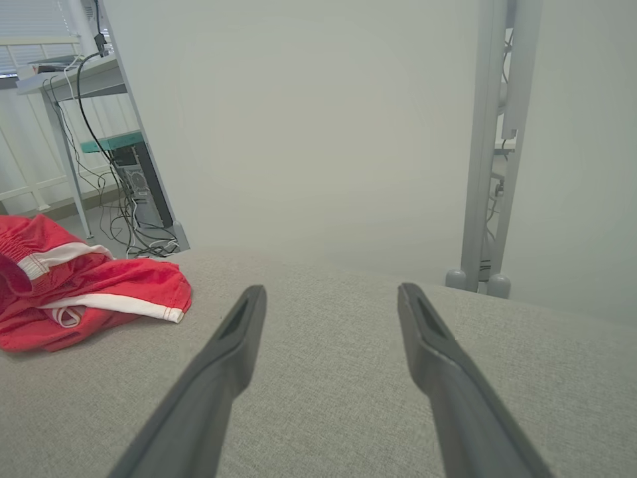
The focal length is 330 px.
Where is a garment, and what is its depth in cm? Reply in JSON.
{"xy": [43, 289], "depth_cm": 34.3}
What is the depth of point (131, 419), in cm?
26.1
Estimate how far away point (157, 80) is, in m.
0.870
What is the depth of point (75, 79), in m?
1.086
